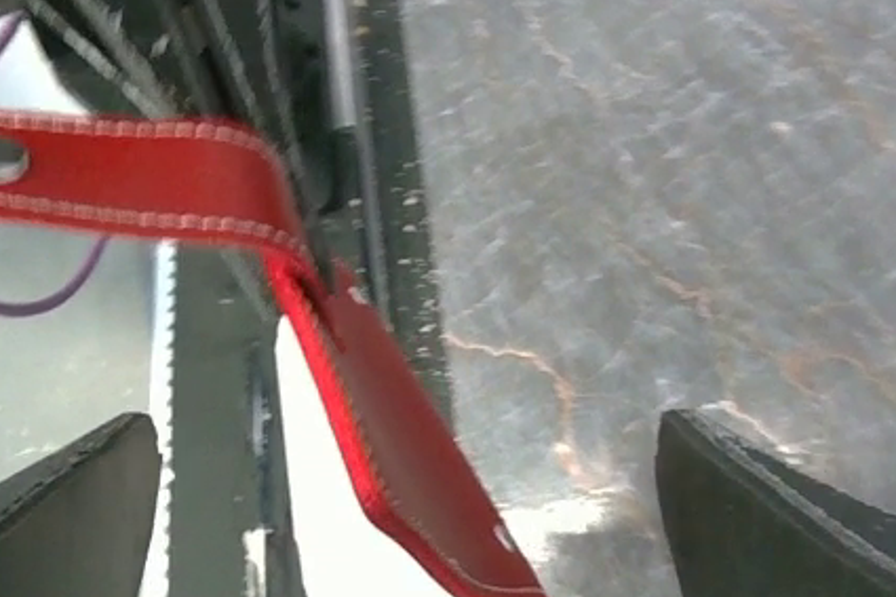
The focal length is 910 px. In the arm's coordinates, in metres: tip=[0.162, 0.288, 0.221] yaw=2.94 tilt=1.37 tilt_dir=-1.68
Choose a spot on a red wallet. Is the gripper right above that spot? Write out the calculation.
Red wallet: at (125, 178)
Going straight down, the gripper lands at: (408, 428)
Gap right in the picture: about -0.019 m
Gap up in the picture: about 0.022 m
Picture right, in the arm's axes = (cos(yaw), sin(yaw)) = (cos(2.94), sin(2.94)) = (-0.980, 0.200)
Picture up, in the arm's axes = (-sin(yaw), cos(yaw)) = (-0.200, -0.980)
Move = gap right * picture right + gap up * picture up = -0.019 * (-0.980, 0.200) + 0.022 * (-0.200, -0.980) = (0.014, -0.025) m
New position = tip + move = (0.162, 0.288) + (0.014, -0.025) = (0.176, 0.263) m
Distance to move = sqrt(0.014^2 + (-0.025)^2) = 0.029 m
Lined up (within 0.02 m)? 0.029 >= 0.02, so no
